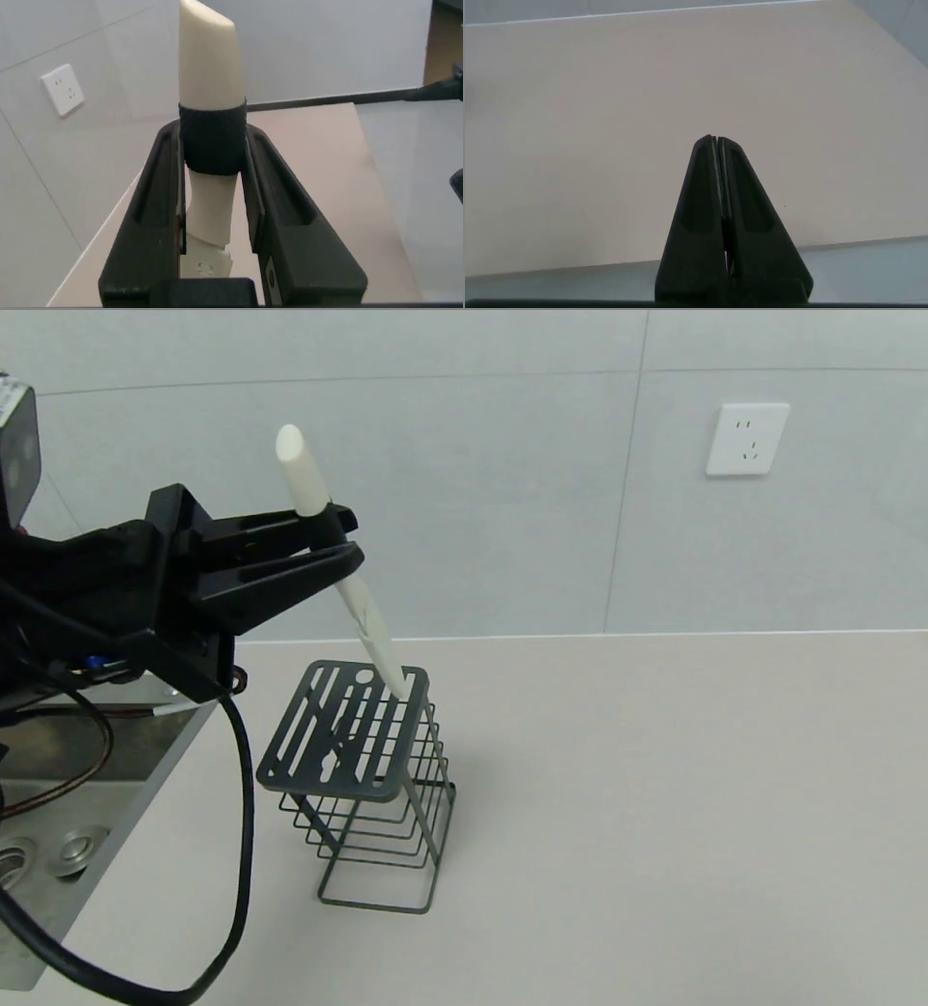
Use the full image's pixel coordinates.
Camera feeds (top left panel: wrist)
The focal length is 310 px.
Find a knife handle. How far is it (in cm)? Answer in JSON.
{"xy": [210, 64], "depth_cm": 9.5}
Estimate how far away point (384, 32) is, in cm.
192.6
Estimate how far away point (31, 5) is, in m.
0.556
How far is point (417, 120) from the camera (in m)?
1.886
